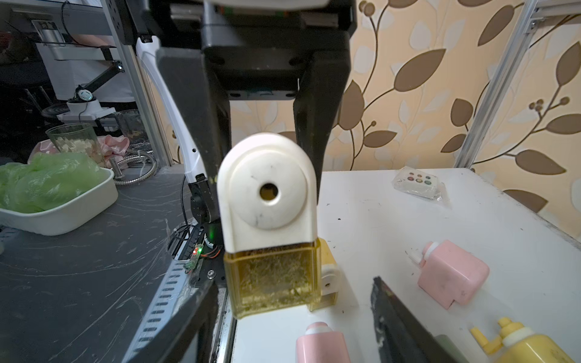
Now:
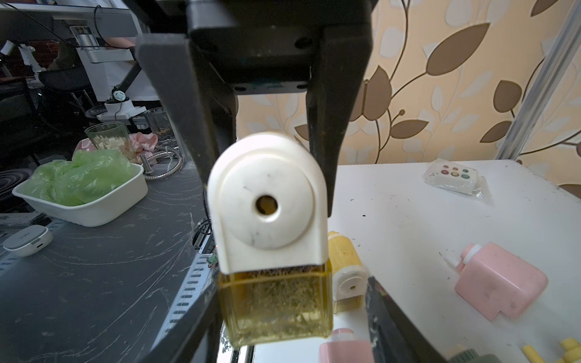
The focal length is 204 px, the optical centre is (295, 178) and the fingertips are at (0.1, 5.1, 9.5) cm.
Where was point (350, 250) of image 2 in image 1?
[326, 250]
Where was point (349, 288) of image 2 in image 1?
[324, 285]
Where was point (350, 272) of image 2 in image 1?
[326, 270]
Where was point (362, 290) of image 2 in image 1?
[336, 287]
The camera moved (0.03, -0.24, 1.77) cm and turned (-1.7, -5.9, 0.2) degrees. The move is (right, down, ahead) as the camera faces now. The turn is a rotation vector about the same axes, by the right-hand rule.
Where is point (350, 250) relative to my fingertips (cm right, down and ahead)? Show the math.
Match in image 1: (326, 250)
Lens distortion: small
Without the rotation = (326, 250) rotated by (1.7, 5.9, -0.2) degrees = (348, 245)
Parallax in y = 245 - 250 = -5 px, too small to triangulate
Estimated depth ≈ 27.8 cm
Right of the camera ≈ 7.5 cm
Down from the camera ≈ 9.2 cm
Offset = (right, down, depth) - fingertips = (7.5, 9.2, 27.8) - (0.1, 5.1, 9.5) = (7.4, 4.1, 18.3) cm
Between the fingers? no
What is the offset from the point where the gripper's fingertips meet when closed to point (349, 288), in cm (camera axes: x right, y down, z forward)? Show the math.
Match in image 1: (324, 285)
Lens distortion: small
Without the rotation = (324, 285) rotated by (1.7, 5.9, -0.2) degrees = (346, 279)
Parallax in y = 279 - 288 = -9 px, too small to triangulate
Estimated depth ≈ 26.7 cm
Right of the camera ≈ 7.1 cm
Down from the camera ≈ 13.4 cm
Offset = (right, down, depth) - fingertips = (7.1, 13.4, 26.7) - (0.1, 5.1, 9.5) = (7.0, 8.3, 17.2) cm
Between the fingers? no
